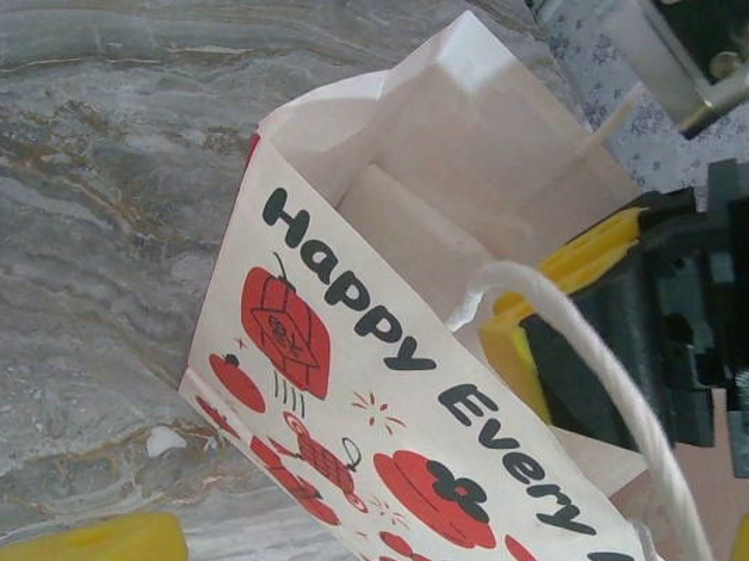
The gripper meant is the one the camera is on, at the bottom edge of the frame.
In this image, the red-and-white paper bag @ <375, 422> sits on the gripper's left.
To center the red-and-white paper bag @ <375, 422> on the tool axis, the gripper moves 3 cm left and 4 cm down.
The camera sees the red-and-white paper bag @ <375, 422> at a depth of 20 cm.
